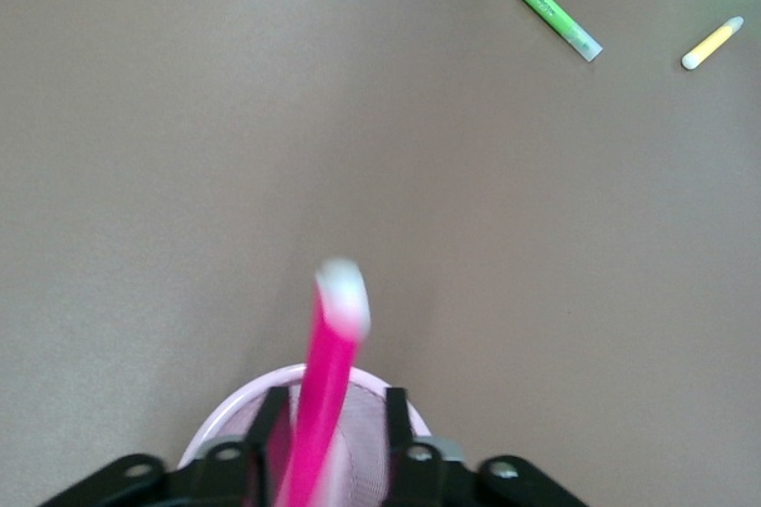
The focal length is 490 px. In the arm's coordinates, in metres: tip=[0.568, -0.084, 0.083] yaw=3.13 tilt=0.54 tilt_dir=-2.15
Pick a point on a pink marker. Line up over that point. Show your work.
Pink marker: pixel (323, 394)
Where the gripper would land: (336, 415)
Error right in the image ≈ -0.005 m
Error up in the image ≈ 0.007 m
Image right, in the arm's axes = (cos(yaw), sin(yaw)) = (cos(3.13), sin(3.13)) = (-1.000, 0.012)
Image up, in the arm's axes = (-sin(yaw), cos(yaw)) = (-0.012, -1.000)
Move = error right · image right + error up · image up = -0.005 · (-1.000, 0.012) + 0.007 · (-0.012, -1.000) = (0.005, -0.007) m
Target = tip + move = (0.568, -0.084) + (0.005, -0.007) = (0.573, -0.091) m
Length of the move = √(0.005² + (-0.007)²) = 0.009 m
Lined up to begin with (within 0.02 m)? 0.009 < 0.02, so yes
